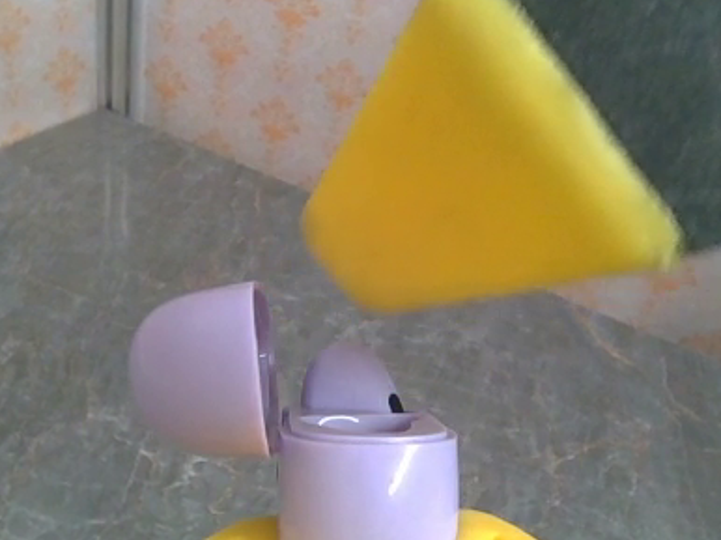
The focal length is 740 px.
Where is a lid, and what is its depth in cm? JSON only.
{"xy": [202, 354], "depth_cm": 7.8}
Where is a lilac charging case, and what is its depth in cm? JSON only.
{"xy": [368, 468], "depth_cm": 7.3}
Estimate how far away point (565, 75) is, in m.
0.063
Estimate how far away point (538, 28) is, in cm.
6.2
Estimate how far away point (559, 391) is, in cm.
56.8
